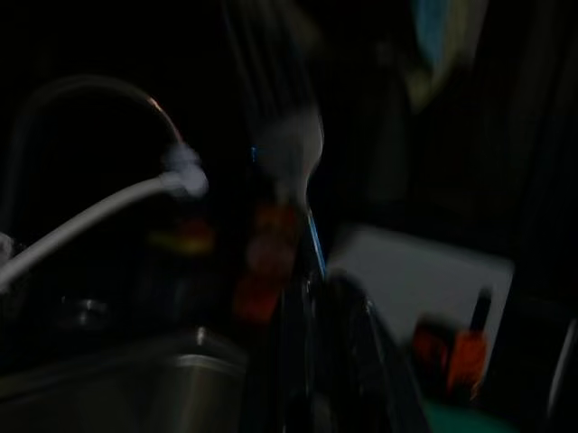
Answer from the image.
The scene depth at the fork seen at (287,153) is 121 millimetres.
The scene depth at the surface at (156,344) is 523 millimetres.
The scene depth at the surface at (285,22) is 118 millimetres.
The scene depth at the surface at (193,389) is 524 millimetres.
The scene depth at the surface at (395,165) is 783 millimetres.
The scene depth at the surface at (54,400) is 402 millimetres.
